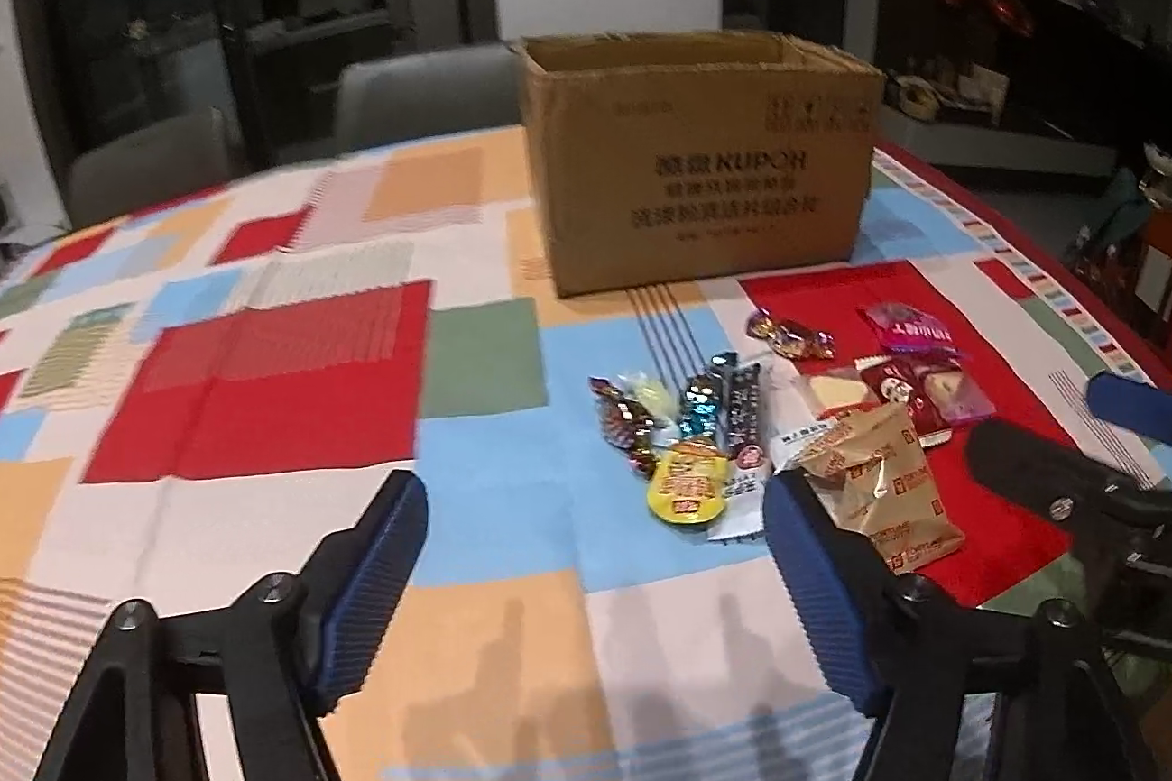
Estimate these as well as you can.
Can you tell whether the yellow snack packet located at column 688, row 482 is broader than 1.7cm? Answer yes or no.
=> Yes.
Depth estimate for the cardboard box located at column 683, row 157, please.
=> 32.3cm.
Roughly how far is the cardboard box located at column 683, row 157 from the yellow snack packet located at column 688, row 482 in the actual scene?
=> 19.5cm.
